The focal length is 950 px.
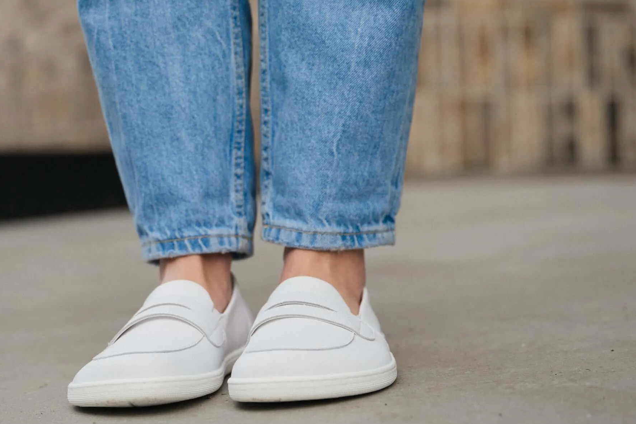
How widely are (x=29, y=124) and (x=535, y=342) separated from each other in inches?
188

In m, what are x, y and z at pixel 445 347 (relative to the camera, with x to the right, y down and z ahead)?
(0.15, 0.16, 1.10)

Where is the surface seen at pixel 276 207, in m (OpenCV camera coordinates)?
(-0.04, 0.00, 1.02)

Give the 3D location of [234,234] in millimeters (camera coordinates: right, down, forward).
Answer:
(-91, 25, 1032)

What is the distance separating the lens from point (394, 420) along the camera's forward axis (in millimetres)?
793

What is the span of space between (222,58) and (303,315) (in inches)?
11.9

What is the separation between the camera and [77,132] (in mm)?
5011

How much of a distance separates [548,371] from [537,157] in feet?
10.6

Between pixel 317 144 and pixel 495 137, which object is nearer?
pixel 317 144

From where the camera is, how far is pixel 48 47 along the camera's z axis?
522cm

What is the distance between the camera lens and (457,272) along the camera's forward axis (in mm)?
1741

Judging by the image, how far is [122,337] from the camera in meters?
0.95

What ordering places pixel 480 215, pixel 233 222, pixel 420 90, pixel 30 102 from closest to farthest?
pixel 233 222, pixel 480 215, pixel 420 90, pixel 30 102

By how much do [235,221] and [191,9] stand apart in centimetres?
23

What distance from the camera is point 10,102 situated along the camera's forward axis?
18.3 feet

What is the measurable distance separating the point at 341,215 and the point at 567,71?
333cm

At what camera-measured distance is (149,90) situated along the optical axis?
3.41ft

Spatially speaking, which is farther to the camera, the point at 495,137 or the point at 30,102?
the point at 30,102

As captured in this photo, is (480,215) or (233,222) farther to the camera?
(480,215)

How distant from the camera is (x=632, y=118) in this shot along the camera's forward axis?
13.6ft

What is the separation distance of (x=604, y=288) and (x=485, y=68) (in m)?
2.72

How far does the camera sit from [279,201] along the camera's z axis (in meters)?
1.01

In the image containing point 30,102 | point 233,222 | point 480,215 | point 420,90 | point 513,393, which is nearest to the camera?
point 513,393
